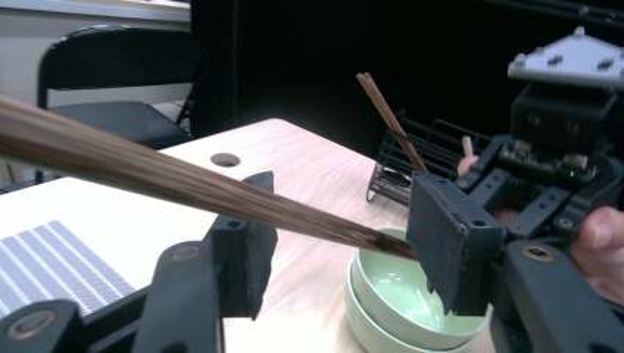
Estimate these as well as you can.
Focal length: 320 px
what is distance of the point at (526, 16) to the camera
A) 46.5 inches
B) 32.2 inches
B)
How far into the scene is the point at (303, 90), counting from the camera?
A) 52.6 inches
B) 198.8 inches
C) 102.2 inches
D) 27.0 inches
A)
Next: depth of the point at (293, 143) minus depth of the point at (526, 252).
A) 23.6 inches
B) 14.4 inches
A)
